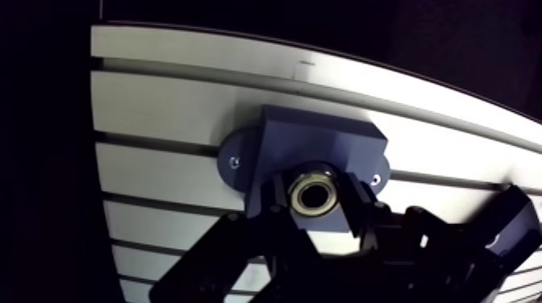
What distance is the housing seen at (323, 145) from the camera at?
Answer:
7 in from the camera.
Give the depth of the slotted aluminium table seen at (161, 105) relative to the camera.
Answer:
7 in.
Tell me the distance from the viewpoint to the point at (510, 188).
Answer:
It's 9 in away.
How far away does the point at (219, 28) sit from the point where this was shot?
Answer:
It's roughly 6 in from the lens.
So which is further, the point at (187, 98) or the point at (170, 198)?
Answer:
The point at (170, 198) is more distant.
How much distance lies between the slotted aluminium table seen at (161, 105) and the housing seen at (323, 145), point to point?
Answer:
Looks like 4 in.
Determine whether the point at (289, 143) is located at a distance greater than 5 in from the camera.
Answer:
yes
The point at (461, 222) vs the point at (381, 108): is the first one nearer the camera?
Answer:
no
